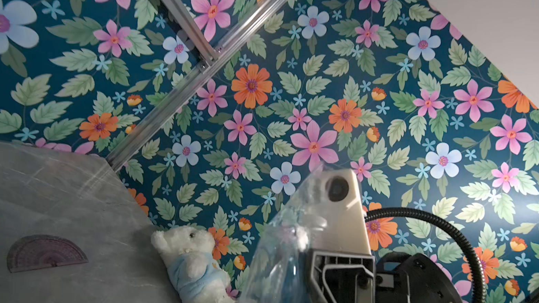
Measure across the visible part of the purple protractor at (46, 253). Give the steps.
Actual span ~ 5.4 cm
Edge pixels: (43, 234), (48, 267)
Span in pixels = sqrt((48 - 43)**2 + (267 - 234)**2) = 33 px
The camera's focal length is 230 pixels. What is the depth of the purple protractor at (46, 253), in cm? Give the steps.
Depth = focal length * actual span / span in pixels = 230 * 5.4 / 33 = 37.6 cm
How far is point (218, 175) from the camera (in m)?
0.66
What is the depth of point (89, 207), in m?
0.48
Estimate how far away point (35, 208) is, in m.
0.38
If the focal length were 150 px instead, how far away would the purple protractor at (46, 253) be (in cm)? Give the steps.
Depth = focal length * actual span / span in pixels = 150 * 5.4 / 33 = 24.5 cm
